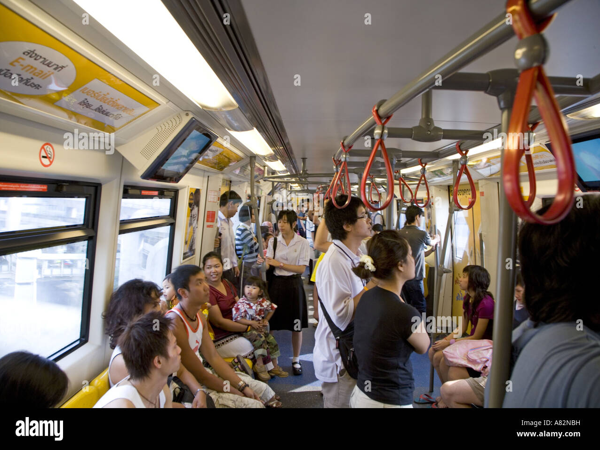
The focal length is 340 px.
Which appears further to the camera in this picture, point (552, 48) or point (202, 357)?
point (202, 357)

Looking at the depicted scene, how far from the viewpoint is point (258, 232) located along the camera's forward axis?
15.1 ft

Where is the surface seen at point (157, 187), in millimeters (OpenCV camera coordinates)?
(-1613, -424, 3820)

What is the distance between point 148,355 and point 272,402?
1659 millimetres

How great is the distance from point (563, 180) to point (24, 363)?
1.97m

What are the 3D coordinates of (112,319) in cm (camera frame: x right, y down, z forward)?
(-154, 78, 275)

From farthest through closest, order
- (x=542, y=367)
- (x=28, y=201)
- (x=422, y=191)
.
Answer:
(x=422, y=191)
(x=28, y=201)
(x=542, y=367)

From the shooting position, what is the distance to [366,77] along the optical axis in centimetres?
192

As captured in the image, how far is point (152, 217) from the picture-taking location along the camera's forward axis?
391 centimetres

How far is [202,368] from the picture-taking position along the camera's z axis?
109 inches

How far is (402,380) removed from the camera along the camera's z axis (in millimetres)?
1849

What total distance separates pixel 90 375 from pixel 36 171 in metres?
1.69

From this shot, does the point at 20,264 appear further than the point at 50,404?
Yes

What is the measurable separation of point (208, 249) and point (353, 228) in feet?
12.4

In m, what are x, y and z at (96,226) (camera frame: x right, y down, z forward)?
(-1.64, 0.01, 2.70)

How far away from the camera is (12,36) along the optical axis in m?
1.20

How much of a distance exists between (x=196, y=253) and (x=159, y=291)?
261 cm

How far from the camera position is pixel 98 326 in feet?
9.05

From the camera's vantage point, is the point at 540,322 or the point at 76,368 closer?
the point at 540,322

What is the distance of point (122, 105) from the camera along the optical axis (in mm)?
2044

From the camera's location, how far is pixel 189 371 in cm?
277

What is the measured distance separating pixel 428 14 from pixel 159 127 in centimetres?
202

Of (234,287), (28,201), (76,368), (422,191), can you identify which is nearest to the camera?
(28,201)
